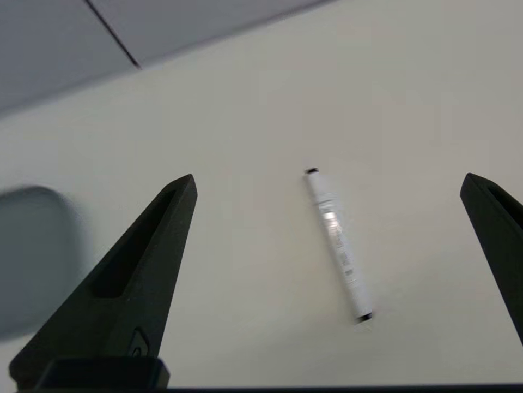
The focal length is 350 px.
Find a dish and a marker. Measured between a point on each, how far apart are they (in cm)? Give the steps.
Dish: at (8, 262), depth ~ 34.1 cm
Marker: at (337, 244), depth ~ 35.1 cm
Offset across the image ~ 32.4 cm
Depth offset = 35.1 - 34.1 = 1.0 cm
Total distance = sqrt(offset across the image**2 + depth offset**2) = sqrt(32.4**2 + 1.0**2) = 32.4 cm
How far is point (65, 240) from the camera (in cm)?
34.6
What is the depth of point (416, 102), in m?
0.391
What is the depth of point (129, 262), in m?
0.083
